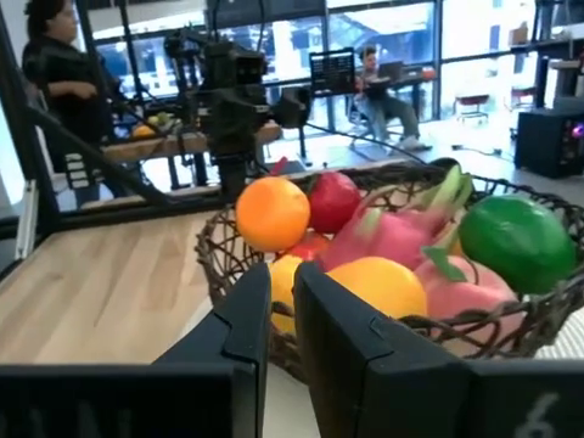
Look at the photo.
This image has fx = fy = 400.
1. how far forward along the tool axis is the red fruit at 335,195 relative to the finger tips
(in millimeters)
~303 mm
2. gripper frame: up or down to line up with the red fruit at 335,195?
Down
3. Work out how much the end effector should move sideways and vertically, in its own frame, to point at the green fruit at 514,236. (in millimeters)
176 mm right, then 54 mm down
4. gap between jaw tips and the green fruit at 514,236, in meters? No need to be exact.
~0.25 m
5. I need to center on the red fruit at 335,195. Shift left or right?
Right
